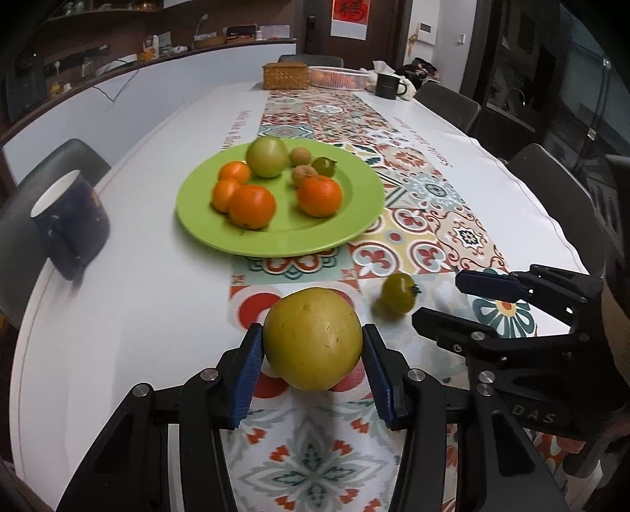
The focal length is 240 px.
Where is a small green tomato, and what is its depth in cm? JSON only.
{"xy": [399, 298], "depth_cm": 15.6}
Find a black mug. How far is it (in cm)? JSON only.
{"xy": [388, 86], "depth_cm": 66.0}
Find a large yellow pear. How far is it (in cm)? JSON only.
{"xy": [313, 339], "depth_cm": 9.5}
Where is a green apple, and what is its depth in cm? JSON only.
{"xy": [267, 156], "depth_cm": 23.7}
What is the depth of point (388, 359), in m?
0.088
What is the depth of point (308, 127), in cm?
40.2
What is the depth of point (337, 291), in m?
0.182
